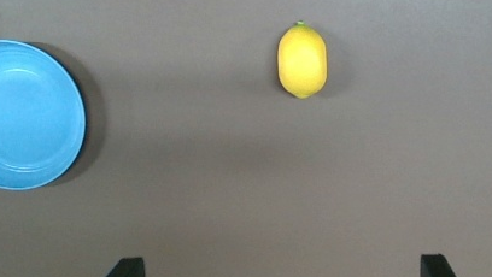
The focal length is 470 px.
If a slot were just wide enough for the yellow lemon to pass through, could the blue plate located at (x=7, y=107) pass through it too?
Answer:
No
In a smallest-to-largest lineup, would putting the blue plate located at (x=7, y=107) after the yellow lemon be a mistake?
Answer:
No
